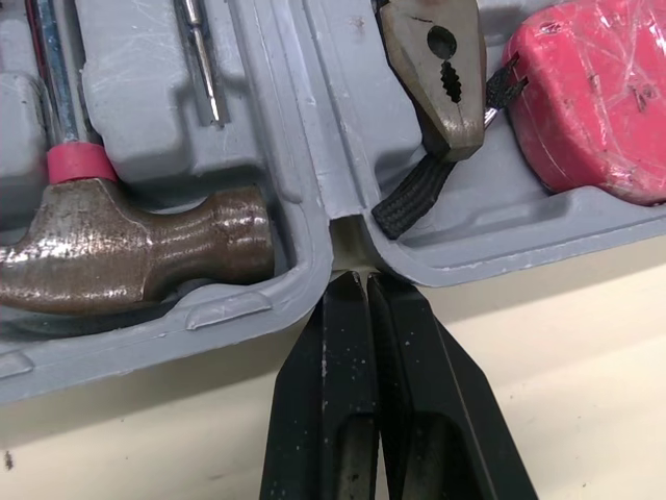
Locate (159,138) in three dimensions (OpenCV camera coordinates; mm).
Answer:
(-37, -24, 87)

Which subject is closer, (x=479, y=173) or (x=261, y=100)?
(x=261, y=100)

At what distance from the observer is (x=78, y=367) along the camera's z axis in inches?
2.89

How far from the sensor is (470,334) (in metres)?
0.10

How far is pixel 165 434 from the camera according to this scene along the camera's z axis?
89 millimetres

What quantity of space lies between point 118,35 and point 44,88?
0.76 inches

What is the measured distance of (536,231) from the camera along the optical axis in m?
0.09

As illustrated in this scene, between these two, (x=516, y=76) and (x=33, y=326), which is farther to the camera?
(x=516, y=76)

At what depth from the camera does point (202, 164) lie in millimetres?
90

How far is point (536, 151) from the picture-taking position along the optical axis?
4.16 inches

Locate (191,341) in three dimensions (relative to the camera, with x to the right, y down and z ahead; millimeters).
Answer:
(-27, 17, 77)

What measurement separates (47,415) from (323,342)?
0.06 metres

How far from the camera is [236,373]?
95mm

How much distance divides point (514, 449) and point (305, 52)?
0.09 meters

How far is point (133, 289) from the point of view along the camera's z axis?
0.261 ft

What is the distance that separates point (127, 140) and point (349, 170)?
0.05 metres

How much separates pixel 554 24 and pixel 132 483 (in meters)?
0.15

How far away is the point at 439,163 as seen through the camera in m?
0.10

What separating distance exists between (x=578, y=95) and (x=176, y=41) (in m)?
0.10

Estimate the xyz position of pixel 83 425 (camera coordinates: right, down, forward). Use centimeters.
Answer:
(-5.3, 3.7, 8.7)

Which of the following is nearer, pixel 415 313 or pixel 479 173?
pixel 415 313
